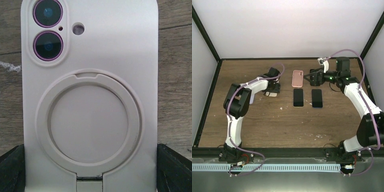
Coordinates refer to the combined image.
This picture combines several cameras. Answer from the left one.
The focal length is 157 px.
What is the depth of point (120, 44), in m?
0.080
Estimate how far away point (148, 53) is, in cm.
8.0
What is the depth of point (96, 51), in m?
0.081
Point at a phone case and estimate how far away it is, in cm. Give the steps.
Position in the image: (91, 52)
Edge pixels: (23, 95), (157, 95)
Size in pixels = 157 - 23 = 134 px
Physical size: about 7.1 cm
Distance = focal length * physical size / size in pixels = 157 * 7.1 / 134 = 8.3 cm
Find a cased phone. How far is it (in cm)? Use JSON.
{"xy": [89, 80], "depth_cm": 7.9}
